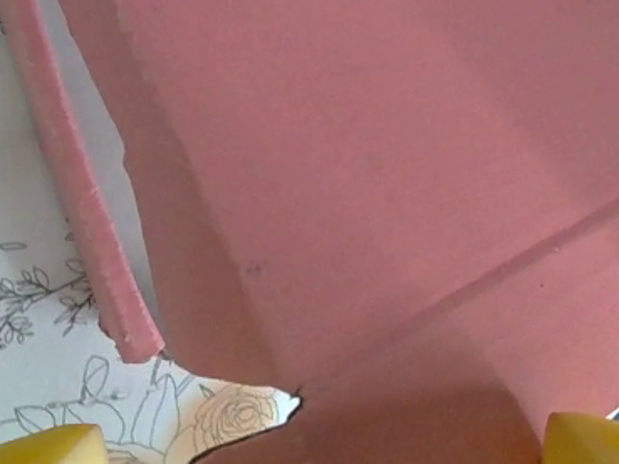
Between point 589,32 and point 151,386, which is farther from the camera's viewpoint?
point 151,386

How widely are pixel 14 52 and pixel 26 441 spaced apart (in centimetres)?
8.3

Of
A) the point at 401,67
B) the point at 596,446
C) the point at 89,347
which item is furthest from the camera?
the point at 89,347

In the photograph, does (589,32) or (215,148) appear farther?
(589,32)

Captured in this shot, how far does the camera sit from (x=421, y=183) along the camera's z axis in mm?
99

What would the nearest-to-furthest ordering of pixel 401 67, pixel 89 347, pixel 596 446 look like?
pixel 596 446, pixel 401 67, pixel 89 347

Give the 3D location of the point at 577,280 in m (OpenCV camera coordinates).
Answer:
(0.043, 0.008, 0.105)

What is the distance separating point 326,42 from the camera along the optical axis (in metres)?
0.099

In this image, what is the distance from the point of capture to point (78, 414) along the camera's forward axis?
6.20 inches

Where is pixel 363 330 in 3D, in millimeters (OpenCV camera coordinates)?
(7, 14, 91)

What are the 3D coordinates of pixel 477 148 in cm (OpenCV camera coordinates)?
(2.7, -1.3, 10.4)

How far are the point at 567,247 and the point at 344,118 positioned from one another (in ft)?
0.138

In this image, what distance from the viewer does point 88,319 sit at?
15.4 cm

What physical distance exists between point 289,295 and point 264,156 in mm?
20

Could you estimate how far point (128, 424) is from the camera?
16.5 centimetres

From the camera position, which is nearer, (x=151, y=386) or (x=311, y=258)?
(x=311, y=258)

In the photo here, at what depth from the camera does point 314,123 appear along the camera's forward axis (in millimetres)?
96

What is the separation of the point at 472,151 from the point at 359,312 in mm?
33

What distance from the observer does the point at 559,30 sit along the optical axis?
0.116 meters

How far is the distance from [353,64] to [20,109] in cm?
7.7

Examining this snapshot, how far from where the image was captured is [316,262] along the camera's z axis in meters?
0.091

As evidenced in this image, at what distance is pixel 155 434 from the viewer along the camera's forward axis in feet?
0.558
